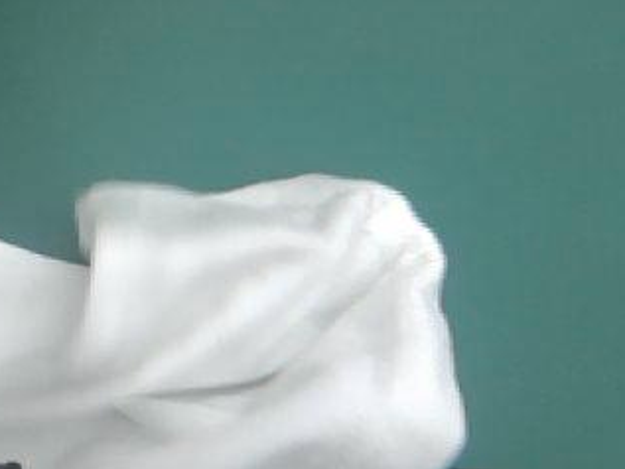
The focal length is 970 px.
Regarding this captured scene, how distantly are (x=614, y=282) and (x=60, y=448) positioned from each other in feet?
0.462

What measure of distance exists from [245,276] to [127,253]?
28 millimetres

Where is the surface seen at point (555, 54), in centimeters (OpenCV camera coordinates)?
(6.0, -4.5, 25.4)

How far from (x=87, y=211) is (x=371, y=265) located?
6.8 centimetres

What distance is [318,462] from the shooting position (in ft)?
0.746

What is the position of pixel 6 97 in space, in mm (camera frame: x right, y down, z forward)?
(-71, -32, 223)

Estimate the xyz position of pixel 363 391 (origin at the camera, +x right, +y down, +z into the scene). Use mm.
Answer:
(12, 37, 227)

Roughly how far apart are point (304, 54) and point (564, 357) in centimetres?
9.8

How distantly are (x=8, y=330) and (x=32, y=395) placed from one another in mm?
16

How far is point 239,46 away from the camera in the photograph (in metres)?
0.236

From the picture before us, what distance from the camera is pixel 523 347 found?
0.798ft

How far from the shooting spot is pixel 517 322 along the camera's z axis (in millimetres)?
244

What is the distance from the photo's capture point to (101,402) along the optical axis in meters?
0.219

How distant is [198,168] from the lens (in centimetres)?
23.1

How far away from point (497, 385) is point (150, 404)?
0.084 metres

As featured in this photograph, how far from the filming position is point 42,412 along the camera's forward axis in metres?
0.217

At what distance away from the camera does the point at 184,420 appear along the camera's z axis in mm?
222

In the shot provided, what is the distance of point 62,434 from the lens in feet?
0.711
